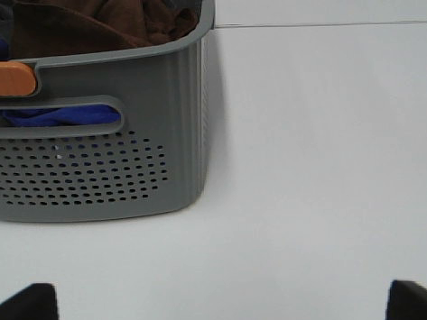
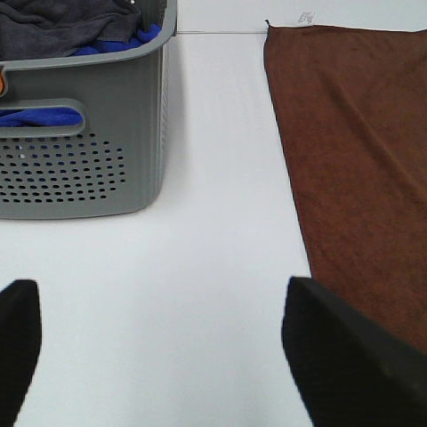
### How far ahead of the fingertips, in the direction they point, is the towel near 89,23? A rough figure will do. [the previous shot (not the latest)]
380 mm

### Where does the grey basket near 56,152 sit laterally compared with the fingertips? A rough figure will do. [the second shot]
left 84 mm

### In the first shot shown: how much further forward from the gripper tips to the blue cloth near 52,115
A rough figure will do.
230 mm

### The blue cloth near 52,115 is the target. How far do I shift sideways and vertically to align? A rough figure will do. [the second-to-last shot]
left 121 mm / up 11 mm

